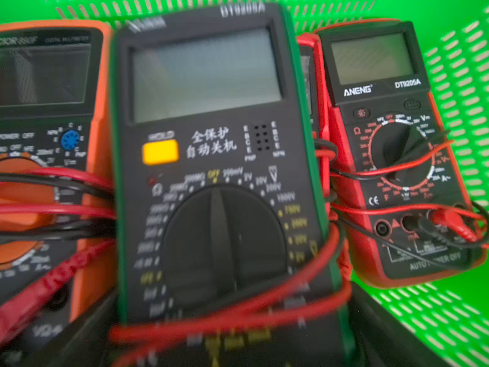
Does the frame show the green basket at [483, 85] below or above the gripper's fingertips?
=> Above.
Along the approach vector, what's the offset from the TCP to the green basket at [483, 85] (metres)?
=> 0.120 metres.
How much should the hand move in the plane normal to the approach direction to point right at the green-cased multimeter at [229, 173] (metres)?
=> 0.004 metres left / 0.050 metres up.
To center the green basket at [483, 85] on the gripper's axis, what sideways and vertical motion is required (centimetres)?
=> 19.8 centimetres right / 6.8 centimetres up.
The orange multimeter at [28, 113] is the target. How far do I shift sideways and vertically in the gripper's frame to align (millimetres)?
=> 107 millimetres left / 64 millimetres up.
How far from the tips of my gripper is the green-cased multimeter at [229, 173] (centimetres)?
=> 5.2 centimetres.
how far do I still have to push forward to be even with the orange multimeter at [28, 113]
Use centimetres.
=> 4.6 centimetres.
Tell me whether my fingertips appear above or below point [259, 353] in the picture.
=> Above.
